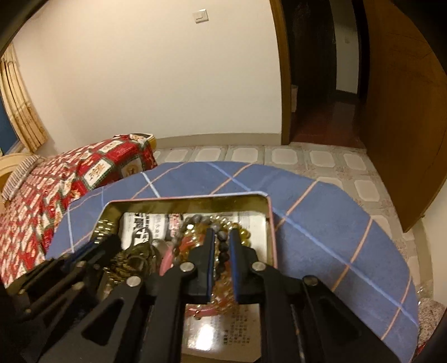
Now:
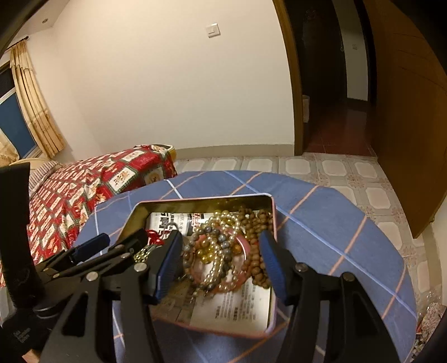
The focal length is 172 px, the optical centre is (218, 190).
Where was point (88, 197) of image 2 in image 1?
[64, 194]
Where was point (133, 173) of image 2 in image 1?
[108, 166]
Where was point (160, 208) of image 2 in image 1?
[133, 207]
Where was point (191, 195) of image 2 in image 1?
[169, 192]
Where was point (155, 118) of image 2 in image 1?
[137, 107]
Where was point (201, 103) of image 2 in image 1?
[185, 91]
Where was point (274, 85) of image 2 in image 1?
[262, 73]
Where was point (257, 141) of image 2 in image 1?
[242, 130]
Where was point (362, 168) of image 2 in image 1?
[351, 160]
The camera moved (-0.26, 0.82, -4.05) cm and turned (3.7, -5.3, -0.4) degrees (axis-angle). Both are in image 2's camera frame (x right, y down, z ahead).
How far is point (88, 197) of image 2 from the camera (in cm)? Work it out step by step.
Same point in image 1: (64, 194)
Lens distortion: too large to triangulate
Depth by eye ≈ 38.1 cm
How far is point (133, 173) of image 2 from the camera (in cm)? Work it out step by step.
Same point in image 1: (108, 166)
Lens distortion: too large to triangulate
Depth by eye ≈ 43.2 cm
